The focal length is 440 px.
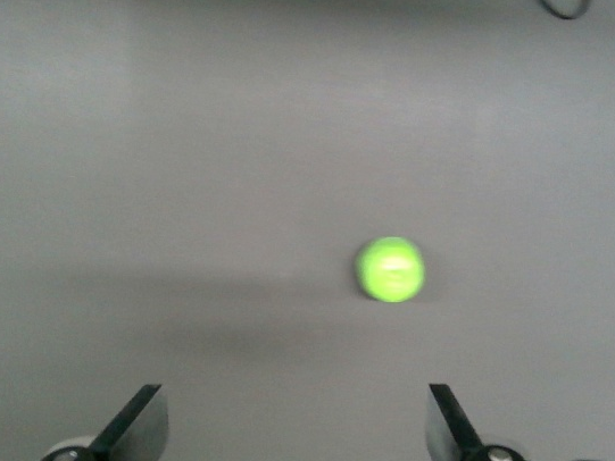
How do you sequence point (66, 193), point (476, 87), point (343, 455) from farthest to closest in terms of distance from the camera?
point (343, 455) → point (66, 193) → point (476, 87)

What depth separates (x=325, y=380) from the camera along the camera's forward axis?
0.573 m

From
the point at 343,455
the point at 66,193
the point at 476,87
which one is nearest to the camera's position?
the point at 476,87

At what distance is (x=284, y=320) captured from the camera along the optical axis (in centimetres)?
56.3

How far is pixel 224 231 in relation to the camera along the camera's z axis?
54.9 centimetres

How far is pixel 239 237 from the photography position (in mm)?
549

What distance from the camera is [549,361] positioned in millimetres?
557

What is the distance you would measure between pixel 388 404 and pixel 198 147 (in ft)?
1.348

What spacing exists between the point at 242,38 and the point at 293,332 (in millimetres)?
362

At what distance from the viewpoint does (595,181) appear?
0.521m

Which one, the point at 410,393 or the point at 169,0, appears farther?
the point at 410,393

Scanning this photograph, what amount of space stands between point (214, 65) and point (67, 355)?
0.422m

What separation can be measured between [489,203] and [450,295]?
0.123m

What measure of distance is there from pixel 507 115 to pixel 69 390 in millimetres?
663

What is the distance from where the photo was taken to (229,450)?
593mm

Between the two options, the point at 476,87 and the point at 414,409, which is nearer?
the point at 476,87

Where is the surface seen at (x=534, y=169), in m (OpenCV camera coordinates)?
(0.273, -0.073, 0.522)

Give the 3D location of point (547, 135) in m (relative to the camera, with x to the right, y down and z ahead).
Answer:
(0.285, -0.112, 0.516)

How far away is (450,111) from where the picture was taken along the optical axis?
1.695 ft

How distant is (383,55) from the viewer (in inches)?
20.12

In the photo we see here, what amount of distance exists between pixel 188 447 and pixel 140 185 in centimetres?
36.0

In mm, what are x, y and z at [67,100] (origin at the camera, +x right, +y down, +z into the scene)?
(-287, -155, 534)
